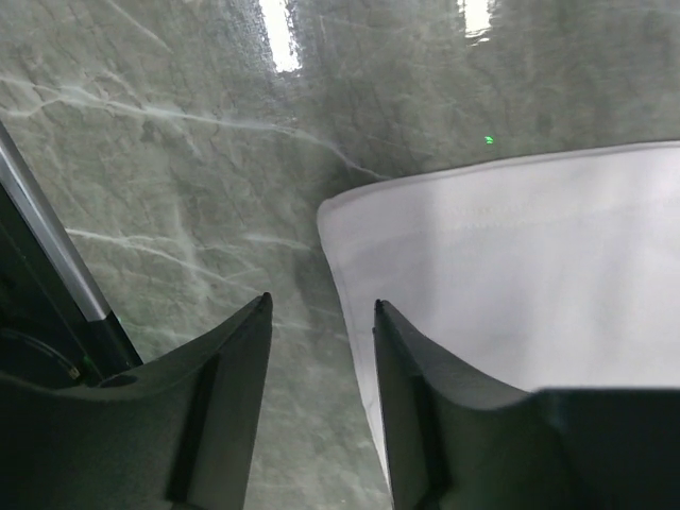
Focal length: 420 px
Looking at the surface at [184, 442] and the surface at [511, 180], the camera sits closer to the surface at [184, 442].
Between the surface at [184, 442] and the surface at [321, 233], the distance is 106 mm.
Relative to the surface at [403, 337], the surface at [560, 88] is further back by 24 mm.
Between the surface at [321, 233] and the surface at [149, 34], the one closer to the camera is the surface at [149, 34].
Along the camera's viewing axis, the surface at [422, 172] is 147 mm out.
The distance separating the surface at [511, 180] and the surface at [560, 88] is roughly 31 mm.
